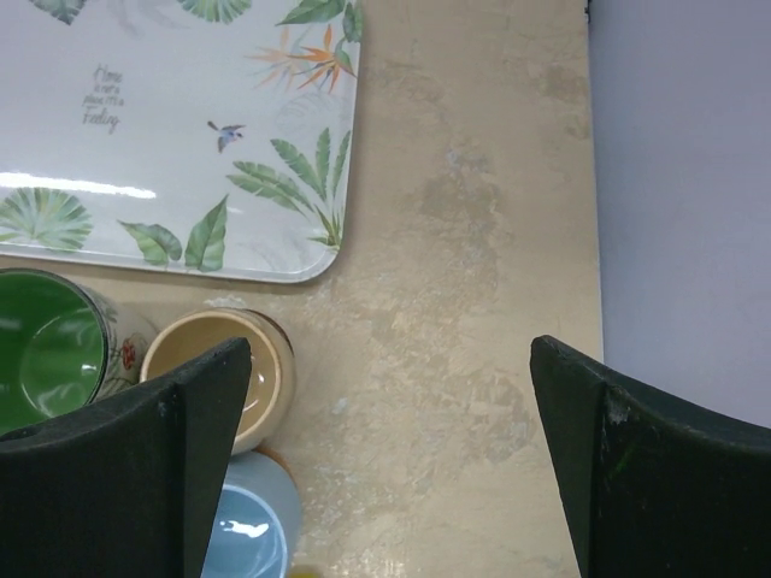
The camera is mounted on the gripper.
Determine if the end effector, advanced 200 millimetres along its pointing direction, would still be short of the leaf-print tray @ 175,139.
a) No b) Yes
b) Yes
what's the forward distance to the tan cup @ 194,334 from the fingertips along the gripper's axis
a) 147 millimetres b) 230 millimetres c) 94 millimetres
c) 94 millimetres
Project the fingertip-to-green cup @ 74,348 vector onto the approach axis: how long is it?
a) 202 millimetres b) 111 millimetres c) 366 millimetres
b) 111 millimetres
Is the tan cup @ 194,334 left or right of the gripper, and by how much?
a) left 130 millimetres b) right 130 millimetres
a) left 130 millimetres
How far from the tips of my gripper is the blue cup @ 255,530?
a) 260 millimetres b) 34 millimetres c) 132 millimetres d) 67 millimetres
a) 260 millimetres
Relative to my fingertips, how far to the side is the leaf-print tray?
a) left 188 millimetres b) right 188 millimetres
a) left 188 millimetres
Which way is the green cup @ 74,348 from the fingertips, left or right, and how far?
a) right 243 millimetres b) left 243 millimetres
b) left 243 millimetres
